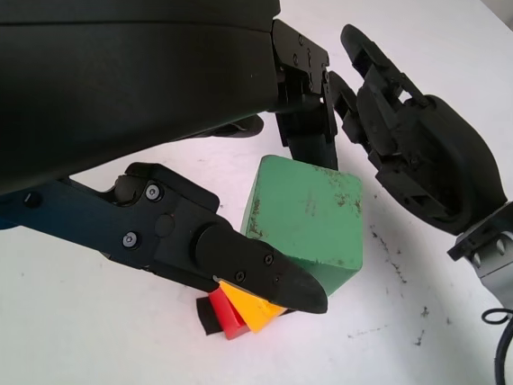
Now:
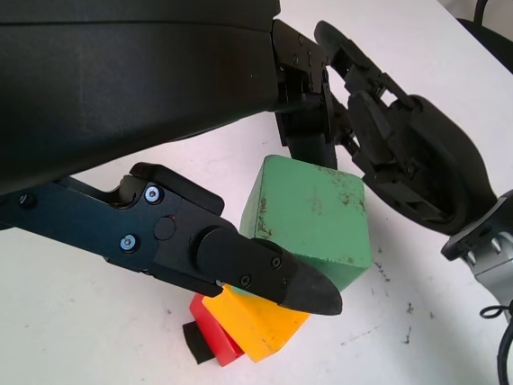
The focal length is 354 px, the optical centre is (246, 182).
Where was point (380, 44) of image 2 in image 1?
[418, 53]
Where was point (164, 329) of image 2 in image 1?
[179, 300]
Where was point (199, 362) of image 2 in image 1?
[208, 333]
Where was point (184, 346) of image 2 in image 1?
[196, 318]
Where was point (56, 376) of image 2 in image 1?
[81, 328]
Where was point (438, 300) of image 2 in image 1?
[457, 308]
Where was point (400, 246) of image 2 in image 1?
[420, 250]
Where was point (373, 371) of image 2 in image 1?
[378, 366]
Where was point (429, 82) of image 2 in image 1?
[469, 92]
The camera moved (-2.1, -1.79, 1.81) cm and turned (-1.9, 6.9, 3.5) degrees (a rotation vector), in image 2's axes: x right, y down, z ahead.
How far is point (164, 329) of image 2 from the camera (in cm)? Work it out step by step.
Same point in image 1: (179, 300)
Lens distortion: small
Corrected for the turn = (179, 300) rotated by (1.9, -6.9, -3.5) degrees = (142, 296)
Disparity in y = 296 - 329 = -33 px
Pixels from centre = 296 - 182 = 114 px
Depth = (focal length * move down - pixels from centre * move ahead) / disparity = (354 * (-1.79) - 114 * 1.81) / (-33) = (-633.66 - 206.34) / (-33) = -840 / (-33) = 25.5 cm
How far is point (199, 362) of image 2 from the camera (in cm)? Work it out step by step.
Same point in image 1: (208, 333)
Lens distortion: small
Corrected for the turn = (208, 333) rotated by (1.9, -6.9, -3.5) degrees = (174, 325)
Disparity in y = 325 - 362 = -37 px
Pixels from centre = 325 - 182 = 143 px
Depth = (focal length * move down - pixels from centre * move ahead) / disparity = (354 * (-1.79) - 143 * 1.81) / (-37) = (-633.66 - 258.83) / (-37) = -892.49 / (-37) = 24.1 cm
